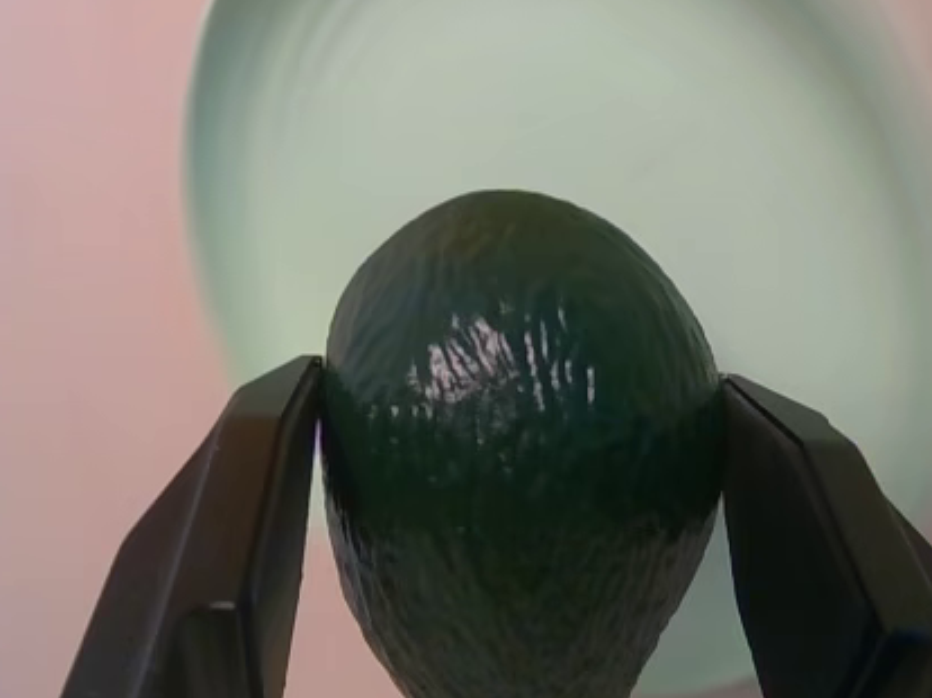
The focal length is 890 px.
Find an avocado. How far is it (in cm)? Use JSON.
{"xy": [521, 435], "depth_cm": 9.8}
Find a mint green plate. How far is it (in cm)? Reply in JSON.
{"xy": [557, 3], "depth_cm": 17.3}
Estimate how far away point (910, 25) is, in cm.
13.9
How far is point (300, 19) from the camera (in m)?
0.208
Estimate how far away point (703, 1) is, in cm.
15.7
